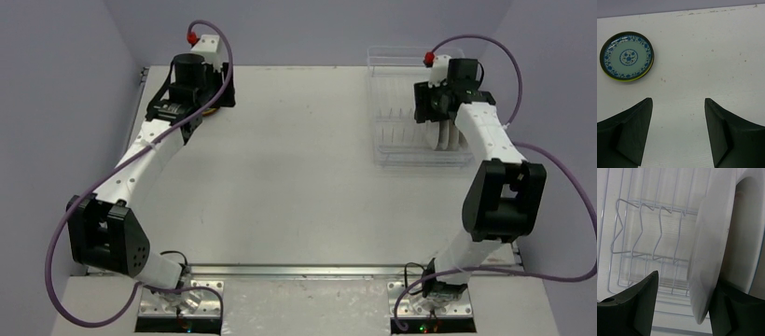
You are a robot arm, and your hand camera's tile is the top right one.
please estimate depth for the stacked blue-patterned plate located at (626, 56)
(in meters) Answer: Depth: 0.403 meters.
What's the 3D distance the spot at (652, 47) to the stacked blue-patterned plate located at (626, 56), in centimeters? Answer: Around 8.3 centimeters, point to point.
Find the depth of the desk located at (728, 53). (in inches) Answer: Close to 17.0 inches.
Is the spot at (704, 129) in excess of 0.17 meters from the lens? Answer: Yes
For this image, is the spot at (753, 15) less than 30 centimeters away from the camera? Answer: No
